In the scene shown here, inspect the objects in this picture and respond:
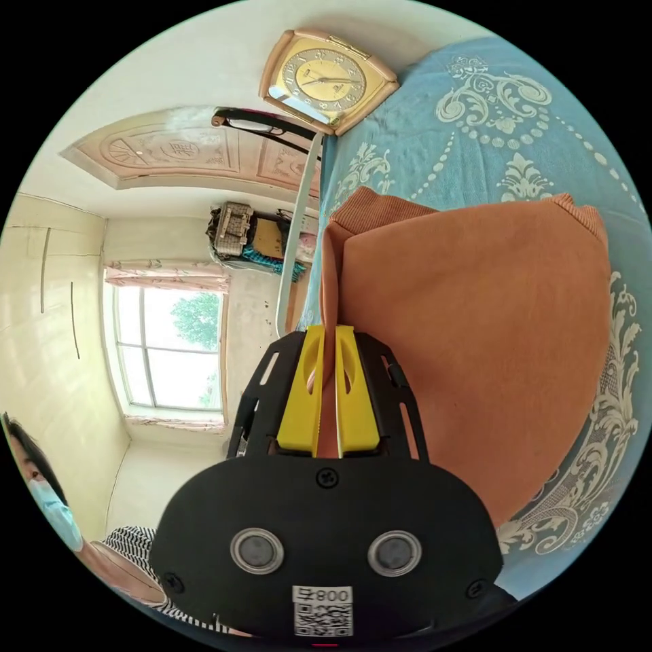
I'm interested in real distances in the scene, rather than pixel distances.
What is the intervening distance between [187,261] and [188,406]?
3.08 metres

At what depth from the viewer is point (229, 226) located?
1.82 metres

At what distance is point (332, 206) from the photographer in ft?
2.05

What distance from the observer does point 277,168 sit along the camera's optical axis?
49.44 inches

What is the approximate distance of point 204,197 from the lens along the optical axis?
162.1cm

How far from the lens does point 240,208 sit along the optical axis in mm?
1819

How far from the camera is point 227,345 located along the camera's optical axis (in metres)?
3.19

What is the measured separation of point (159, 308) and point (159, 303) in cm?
10.3

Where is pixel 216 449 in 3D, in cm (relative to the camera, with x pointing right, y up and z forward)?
(-263.4, -274.8, 348.0)

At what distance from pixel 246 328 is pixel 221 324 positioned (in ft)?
1.47

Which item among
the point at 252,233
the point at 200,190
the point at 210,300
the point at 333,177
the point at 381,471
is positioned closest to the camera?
the point at 381,471

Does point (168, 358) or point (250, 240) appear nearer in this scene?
point (250, 240)

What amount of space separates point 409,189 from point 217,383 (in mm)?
4275

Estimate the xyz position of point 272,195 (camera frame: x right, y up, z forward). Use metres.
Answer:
(-0.601, 1.441, 1.684)

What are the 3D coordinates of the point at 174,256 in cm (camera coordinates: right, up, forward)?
(-250.2, 120.8, 233.2)

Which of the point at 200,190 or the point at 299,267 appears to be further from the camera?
the point at 299,267

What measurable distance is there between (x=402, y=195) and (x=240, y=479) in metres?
0.48

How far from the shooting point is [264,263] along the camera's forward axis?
7.689 ft

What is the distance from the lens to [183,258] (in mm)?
2411

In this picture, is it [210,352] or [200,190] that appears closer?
[200,190]

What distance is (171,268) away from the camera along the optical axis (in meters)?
2.32

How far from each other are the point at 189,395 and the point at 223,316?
2.07 metres

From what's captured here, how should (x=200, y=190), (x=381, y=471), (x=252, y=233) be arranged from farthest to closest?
(x=252, y=233) > (x=200, y=190) > (x=381, y=471)
